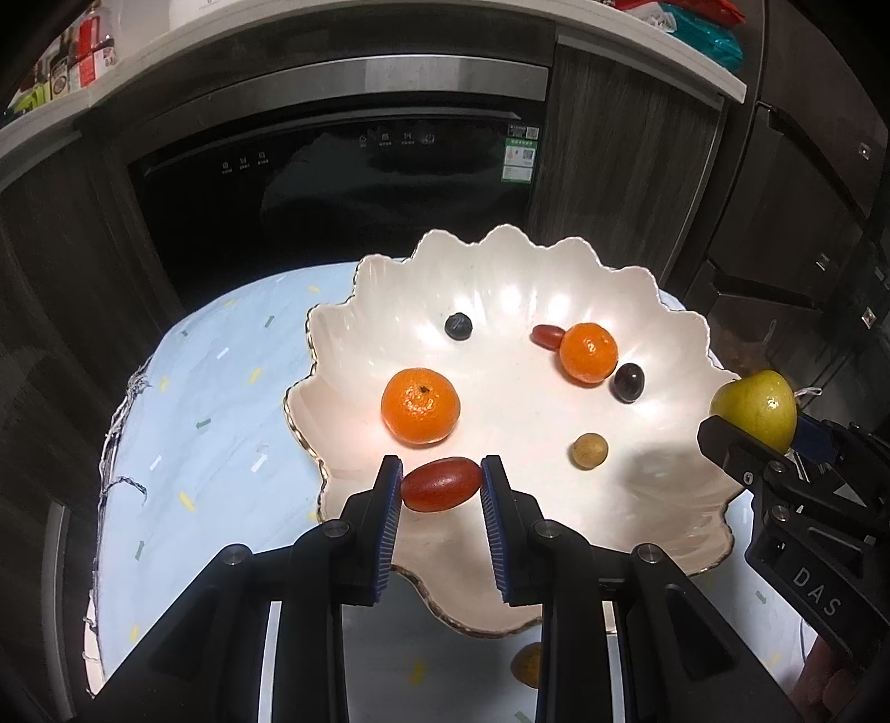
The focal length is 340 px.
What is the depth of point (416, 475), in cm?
11.1
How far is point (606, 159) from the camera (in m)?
0.379
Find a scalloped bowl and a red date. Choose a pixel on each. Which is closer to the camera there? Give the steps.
Scalloped bowl: pixel (657, 517), depth: about 16.0 cm
Red date: pixel (441, 484), depth: about 10.8 cm
Compare the depths: 10.8 < 16.0
Closer to the camera: red date
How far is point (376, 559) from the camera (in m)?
0.069
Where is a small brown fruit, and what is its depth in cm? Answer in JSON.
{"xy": [527, 664], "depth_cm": 12.0}
